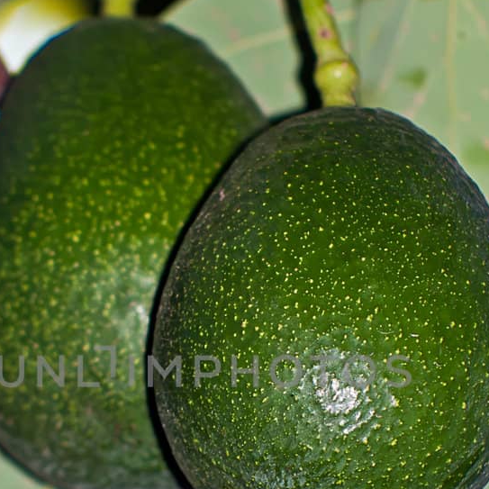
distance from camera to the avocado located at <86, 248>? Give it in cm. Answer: 39.5 cm.
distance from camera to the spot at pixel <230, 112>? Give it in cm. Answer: 40.8 cm.
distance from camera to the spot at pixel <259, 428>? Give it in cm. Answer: 35.3 cm.
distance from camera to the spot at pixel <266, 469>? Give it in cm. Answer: 35.4 cm.
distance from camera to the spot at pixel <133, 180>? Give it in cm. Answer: 39.6 cm.
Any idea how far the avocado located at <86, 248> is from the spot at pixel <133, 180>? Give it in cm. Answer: 1.6 cm.
